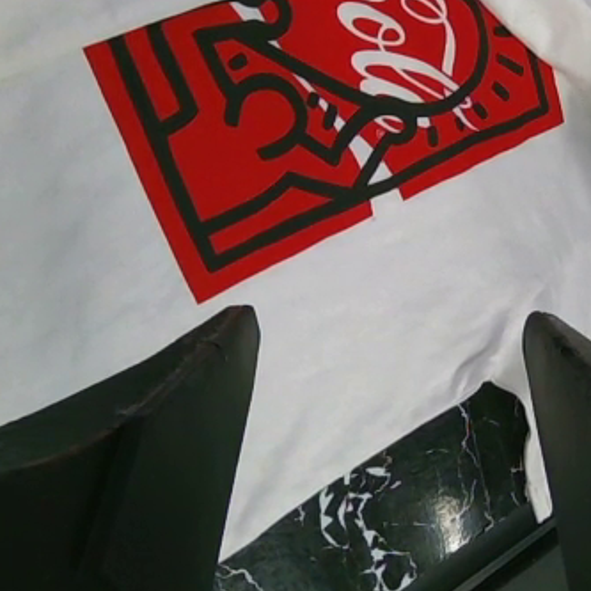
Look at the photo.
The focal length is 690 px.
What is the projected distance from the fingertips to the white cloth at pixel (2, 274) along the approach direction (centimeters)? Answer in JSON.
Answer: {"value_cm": 8.3}
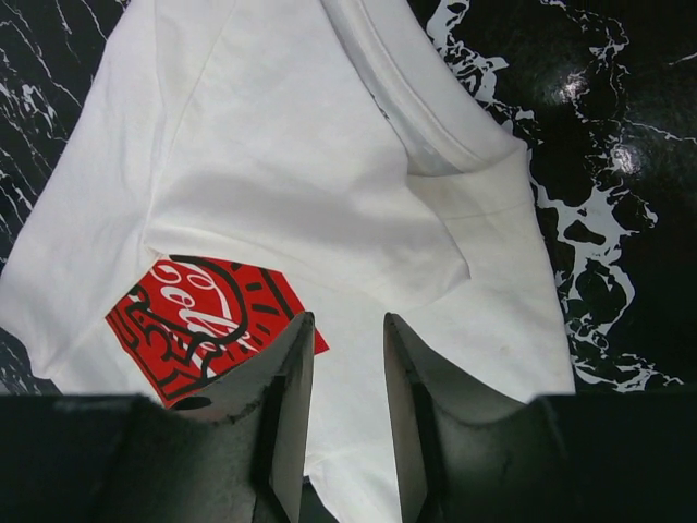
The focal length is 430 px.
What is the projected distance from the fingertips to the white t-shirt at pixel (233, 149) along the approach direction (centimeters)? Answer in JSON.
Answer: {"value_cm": 15.6}
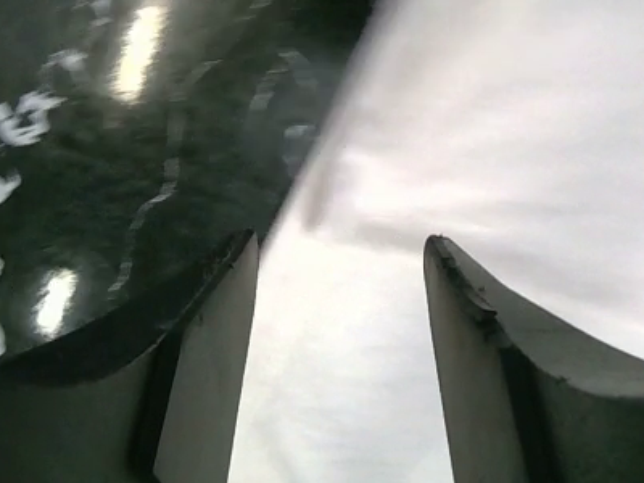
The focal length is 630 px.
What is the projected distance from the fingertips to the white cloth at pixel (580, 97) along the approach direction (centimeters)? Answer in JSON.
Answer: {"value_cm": 6.0}
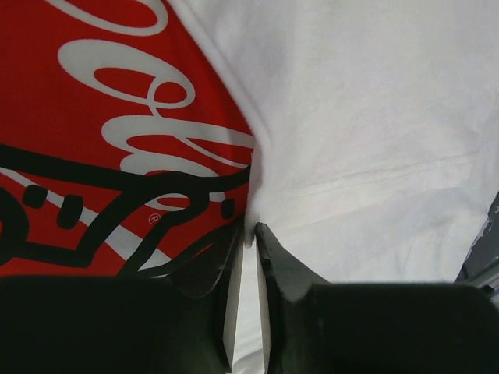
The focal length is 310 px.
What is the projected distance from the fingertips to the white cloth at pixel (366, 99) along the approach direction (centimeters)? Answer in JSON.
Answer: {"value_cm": 4.7}
